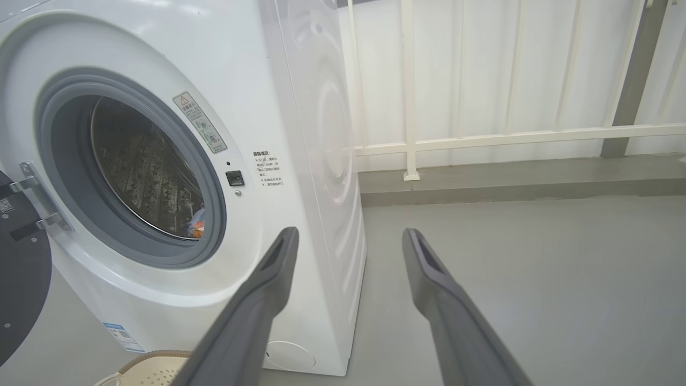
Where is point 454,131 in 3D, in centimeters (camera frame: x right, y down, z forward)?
(51.3, -37.6, 119.2)

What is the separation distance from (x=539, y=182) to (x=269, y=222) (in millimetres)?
1156

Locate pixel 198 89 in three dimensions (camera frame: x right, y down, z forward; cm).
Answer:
(-16.5, -14.4, 30.0)

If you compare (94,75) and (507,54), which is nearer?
(94,75)

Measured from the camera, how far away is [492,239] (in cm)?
90.6

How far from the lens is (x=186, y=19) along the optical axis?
10.33 inches

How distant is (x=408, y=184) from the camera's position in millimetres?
1233

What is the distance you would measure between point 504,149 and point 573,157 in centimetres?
32.9

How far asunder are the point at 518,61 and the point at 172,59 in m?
1.199

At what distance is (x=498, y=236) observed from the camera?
0.911 meters

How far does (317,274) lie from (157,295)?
1.193 feet

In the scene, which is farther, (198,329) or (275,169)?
(198,329)

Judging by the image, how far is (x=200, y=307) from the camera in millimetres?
505

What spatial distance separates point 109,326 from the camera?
0.620 m

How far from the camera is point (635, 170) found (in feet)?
3.384

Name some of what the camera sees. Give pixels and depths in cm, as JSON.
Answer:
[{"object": "white railing", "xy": [483, 139], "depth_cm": 115.0}]

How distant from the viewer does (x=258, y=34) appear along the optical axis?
0.854 ft

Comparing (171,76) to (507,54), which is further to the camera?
(507,54)
